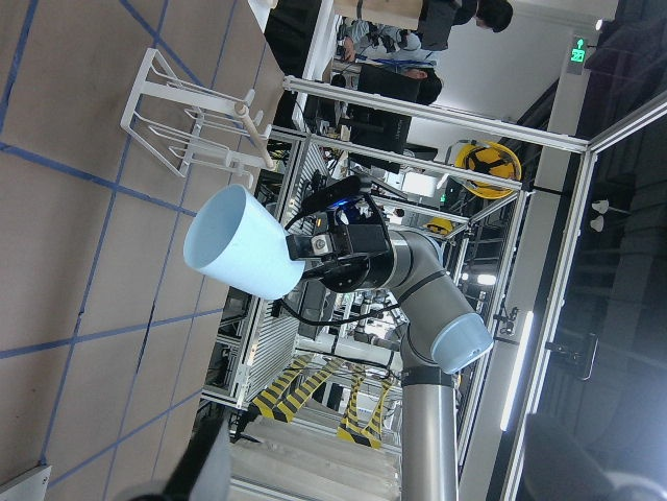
### The spot at pixel 41,108 is how far from the camera? Round it.
55 cm

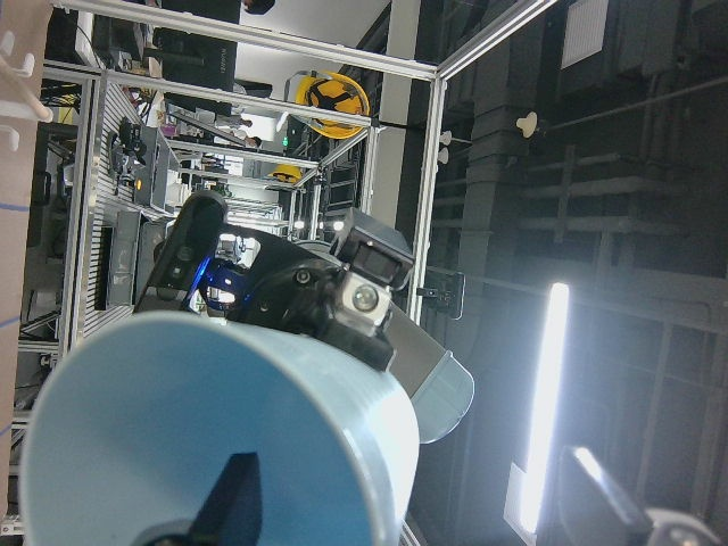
### The spot at pixel 348,396 is how far from the camera? Round it.
14 cm

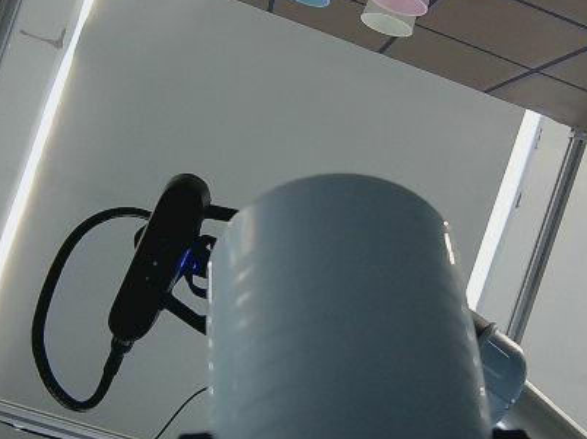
### The spot at pixel 361,401 is how far from the camera? Round it.
13 cm

